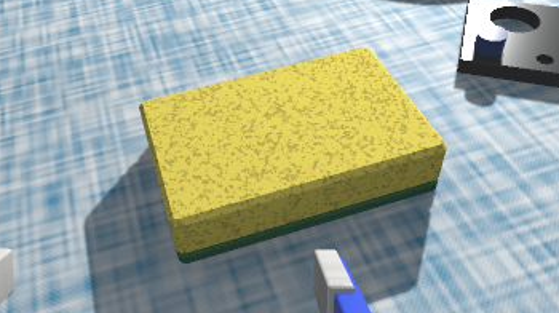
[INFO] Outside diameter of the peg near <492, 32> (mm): 14 mm
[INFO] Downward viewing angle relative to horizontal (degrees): 47 degrees
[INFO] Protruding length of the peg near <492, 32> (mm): 9 mm
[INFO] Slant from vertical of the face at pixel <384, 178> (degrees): 0 degrees
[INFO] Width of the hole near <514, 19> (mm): 25 mm
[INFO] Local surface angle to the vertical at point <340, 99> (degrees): 90 degrees
